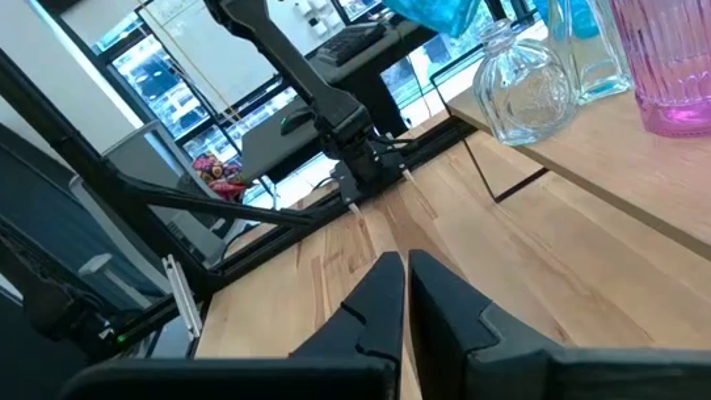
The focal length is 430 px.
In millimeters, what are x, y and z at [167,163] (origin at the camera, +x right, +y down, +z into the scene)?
(-807, -158, 1828)

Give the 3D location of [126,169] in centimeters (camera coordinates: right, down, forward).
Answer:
(-88.1, -11.7, 164.0)

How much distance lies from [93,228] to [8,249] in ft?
8.522

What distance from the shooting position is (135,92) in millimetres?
3308

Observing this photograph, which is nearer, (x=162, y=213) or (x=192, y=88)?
(x=162, y=213)

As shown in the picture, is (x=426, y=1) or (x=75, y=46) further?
(x=75, y=46)

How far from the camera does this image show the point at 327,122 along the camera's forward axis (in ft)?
2.191

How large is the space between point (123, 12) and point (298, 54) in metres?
3.085

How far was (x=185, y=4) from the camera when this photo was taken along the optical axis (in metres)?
3.035

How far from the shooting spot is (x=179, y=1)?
302.6 cm

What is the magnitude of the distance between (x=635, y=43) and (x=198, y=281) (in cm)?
73.4

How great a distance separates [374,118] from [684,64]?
3.013ft

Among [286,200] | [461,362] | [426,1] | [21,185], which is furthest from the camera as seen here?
[21,185]

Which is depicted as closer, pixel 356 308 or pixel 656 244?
pixel 356 308

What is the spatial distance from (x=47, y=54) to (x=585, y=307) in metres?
3.723

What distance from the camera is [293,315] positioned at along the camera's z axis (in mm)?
581

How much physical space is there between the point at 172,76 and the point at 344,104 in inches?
119.69

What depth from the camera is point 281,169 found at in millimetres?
1078

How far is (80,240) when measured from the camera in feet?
9.340

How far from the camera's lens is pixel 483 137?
0.689 meters

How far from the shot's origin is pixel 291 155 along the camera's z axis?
1.063 m

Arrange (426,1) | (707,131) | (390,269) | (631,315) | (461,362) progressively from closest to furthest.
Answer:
1. (461,362)
2. (390,269)
3. (707,131)
4. (631,315)
5. (426,1)

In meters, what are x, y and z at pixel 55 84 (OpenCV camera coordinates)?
(-2.147, -0.828, 3.039)
